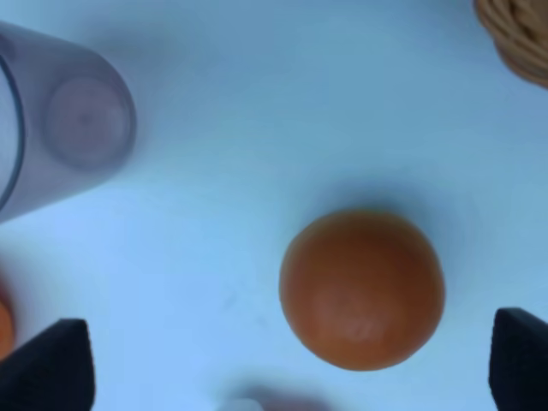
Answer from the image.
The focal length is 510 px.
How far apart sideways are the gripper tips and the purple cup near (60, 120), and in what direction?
left by 69 mm

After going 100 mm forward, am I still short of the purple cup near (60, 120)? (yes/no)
no

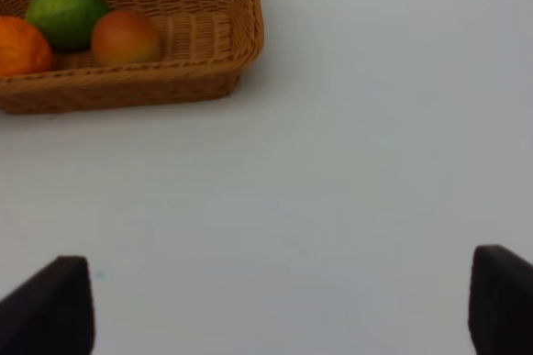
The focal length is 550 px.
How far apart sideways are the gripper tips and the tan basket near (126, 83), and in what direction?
left by 117 mm

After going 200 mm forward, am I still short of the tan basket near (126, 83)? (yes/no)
yes

